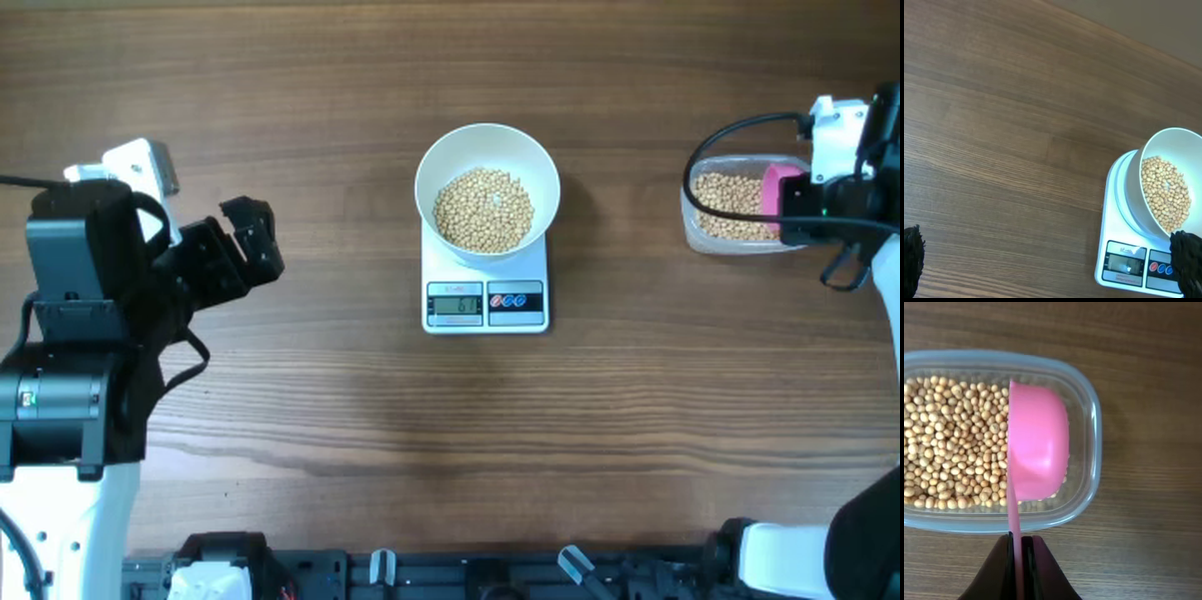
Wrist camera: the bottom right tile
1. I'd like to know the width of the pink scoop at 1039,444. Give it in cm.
Roughly 3.2 cm.
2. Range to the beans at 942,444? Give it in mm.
Maybe 185 mm.
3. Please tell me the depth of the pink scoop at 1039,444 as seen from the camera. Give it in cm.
Its depth is about 13.3 cm.
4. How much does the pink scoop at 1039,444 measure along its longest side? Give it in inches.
2.4 in.
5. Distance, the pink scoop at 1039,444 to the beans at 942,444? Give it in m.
The distance is about 0.082 m.
